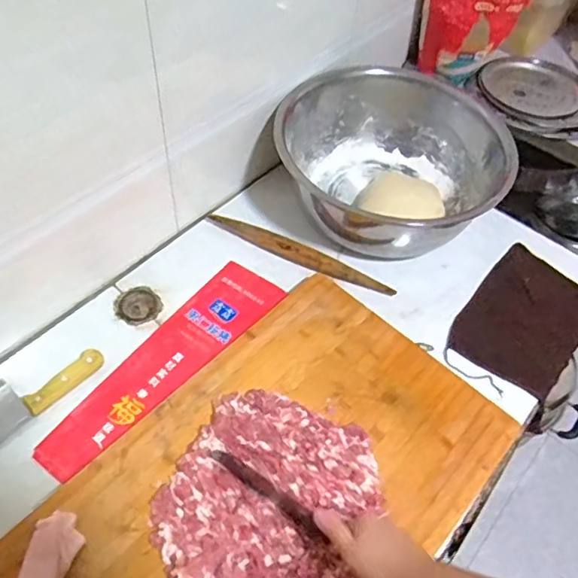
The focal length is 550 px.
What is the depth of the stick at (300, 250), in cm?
90.2
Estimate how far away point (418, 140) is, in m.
0.869
